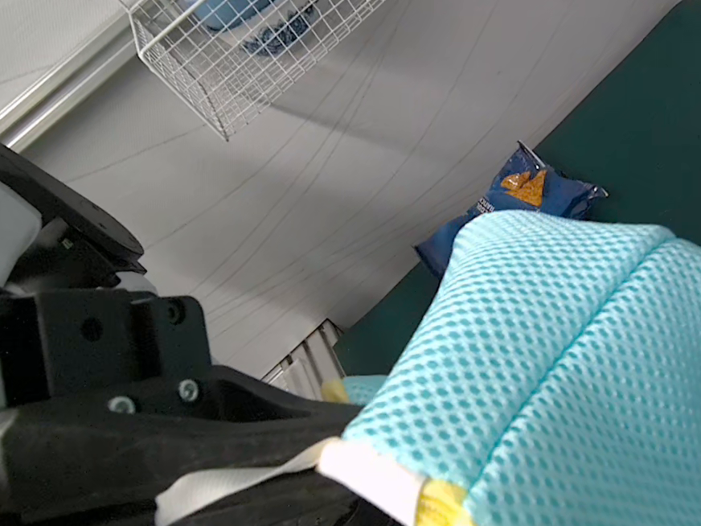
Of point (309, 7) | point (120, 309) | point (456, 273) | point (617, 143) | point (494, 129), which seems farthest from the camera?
point (494, 129)

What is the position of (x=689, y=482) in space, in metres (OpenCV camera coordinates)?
(0.077, 0.047, 0.107)

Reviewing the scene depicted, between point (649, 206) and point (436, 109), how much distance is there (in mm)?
306

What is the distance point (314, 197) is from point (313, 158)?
0.159 ft

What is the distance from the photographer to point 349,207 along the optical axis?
30.13 inches

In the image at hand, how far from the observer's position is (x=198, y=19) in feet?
1.805

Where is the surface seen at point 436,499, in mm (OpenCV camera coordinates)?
(16, 41, 99)

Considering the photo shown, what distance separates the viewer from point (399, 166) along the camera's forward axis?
0.759m

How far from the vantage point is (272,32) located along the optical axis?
22.39 inches

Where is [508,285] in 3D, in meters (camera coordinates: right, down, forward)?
(0.039, 0.005, 0.129)

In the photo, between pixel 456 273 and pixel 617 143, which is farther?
pixel 617 143

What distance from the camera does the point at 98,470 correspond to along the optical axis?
136mm

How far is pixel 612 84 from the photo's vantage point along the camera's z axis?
77.1 cm

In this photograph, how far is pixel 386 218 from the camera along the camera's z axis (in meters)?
0.786

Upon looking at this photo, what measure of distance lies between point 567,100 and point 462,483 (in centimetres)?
80.4

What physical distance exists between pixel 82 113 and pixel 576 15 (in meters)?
0.614

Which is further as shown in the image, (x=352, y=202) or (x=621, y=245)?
(x=352, y=202)

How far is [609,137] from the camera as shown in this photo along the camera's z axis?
0.702m

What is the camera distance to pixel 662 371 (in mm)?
113

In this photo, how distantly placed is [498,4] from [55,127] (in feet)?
1.688

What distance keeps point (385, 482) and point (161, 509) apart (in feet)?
0.190

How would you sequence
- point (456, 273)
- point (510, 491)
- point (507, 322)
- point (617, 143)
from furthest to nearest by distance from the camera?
point (617, 143) > point (456, 273) > point (507, 322) > point (510, 491)

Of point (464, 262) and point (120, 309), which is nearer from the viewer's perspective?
point (464, 262)
